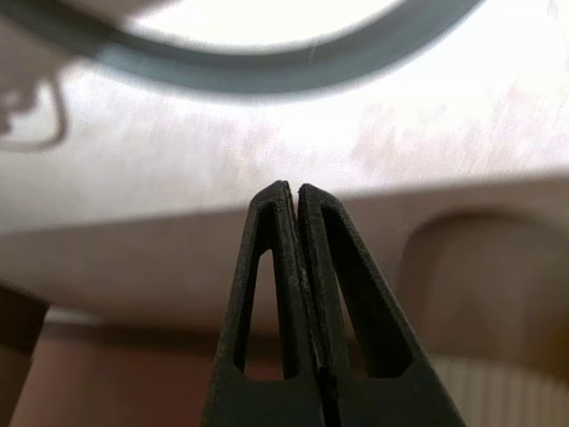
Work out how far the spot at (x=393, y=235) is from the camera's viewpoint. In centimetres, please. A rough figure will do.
44

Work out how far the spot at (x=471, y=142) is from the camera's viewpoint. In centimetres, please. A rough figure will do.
31

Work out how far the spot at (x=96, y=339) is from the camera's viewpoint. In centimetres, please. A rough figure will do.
100

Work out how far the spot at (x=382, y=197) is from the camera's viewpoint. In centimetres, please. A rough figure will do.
39

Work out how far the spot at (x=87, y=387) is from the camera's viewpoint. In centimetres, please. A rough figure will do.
97

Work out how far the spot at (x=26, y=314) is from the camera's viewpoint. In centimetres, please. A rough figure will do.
94

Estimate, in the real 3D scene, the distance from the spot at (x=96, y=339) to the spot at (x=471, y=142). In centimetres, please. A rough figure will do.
86

